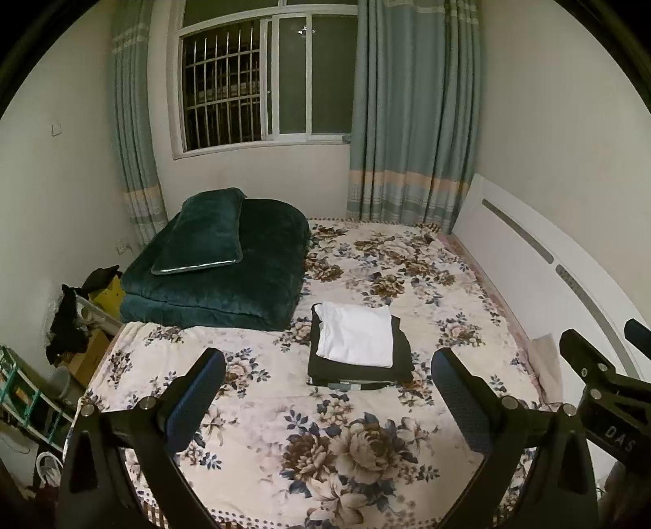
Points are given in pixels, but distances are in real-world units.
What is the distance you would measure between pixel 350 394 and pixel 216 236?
760 millimetres

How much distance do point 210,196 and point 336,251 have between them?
0.713 metres

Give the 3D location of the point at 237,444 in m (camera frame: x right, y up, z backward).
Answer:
(-0.246, -0.452, -0.518)

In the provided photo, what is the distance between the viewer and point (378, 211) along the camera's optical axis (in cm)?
159.6

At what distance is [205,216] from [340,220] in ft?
2.670

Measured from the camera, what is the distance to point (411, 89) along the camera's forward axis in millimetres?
1175

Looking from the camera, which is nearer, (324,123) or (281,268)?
(281,268)

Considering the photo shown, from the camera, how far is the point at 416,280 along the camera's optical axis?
1.076m

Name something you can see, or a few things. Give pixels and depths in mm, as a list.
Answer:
- folded white garment (355, 334): 693 mm
- flowered bed sheet (358, 444): 547 mm
- folded black garment (401, 358): 668 mm
- pillow (204, 232): 917 mm
- dark green folded quilt (228, 285): 835 mm

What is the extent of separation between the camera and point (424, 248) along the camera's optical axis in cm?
129.3

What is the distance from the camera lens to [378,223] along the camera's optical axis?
1517 millimetres

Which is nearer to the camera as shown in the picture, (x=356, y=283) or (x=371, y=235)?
(x=356, y=283)

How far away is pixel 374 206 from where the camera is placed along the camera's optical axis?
1.570 metres

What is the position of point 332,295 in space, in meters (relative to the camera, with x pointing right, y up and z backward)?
(0.009, -0.084, -1.002)

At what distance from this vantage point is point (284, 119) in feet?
4.713

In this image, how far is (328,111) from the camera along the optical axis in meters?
1.411

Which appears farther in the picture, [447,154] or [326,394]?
[447,154]

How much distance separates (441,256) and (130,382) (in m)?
1.502
